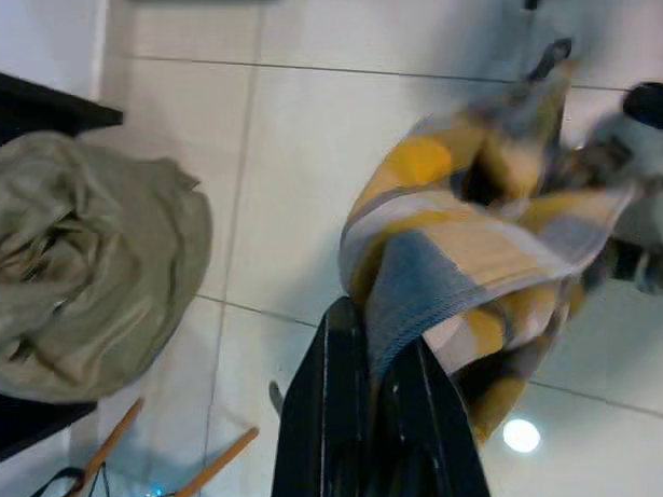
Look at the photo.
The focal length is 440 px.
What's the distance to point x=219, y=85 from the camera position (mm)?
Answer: 1028
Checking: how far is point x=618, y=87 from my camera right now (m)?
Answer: 0.802
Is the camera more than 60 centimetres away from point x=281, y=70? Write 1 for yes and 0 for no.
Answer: 1
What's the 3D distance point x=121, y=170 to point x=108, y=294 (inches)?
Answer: 9.6
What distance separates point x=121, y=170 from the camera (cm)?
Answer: 86.3
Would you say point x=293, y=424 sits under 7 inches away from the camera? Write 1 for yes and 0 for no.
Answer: 1
